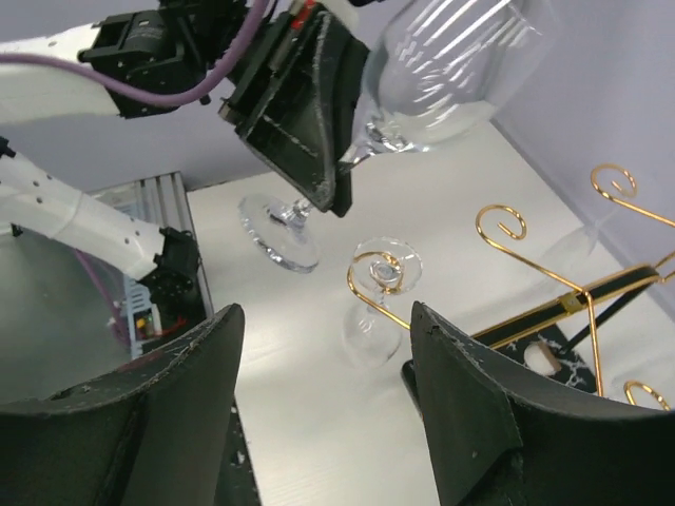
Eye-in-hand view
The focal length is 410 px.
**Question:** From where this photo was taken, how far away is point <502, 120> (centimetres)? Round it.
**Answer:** 96cm

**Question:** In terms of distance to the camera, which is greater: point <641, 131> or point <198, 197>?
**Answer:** point <198, 197>

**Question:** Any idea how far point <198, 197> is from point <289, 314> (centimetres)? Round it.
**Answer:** 32cm

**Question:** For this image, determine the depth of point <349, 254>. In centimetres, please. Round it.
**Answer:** 74cm

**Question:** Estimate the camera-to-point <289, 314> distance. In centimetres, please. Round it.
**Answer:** 67cm

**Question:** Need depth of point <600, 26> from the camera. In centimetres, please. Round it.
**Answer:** 68cm

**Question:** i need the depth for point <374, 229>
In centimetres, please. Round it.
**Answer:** 77cm

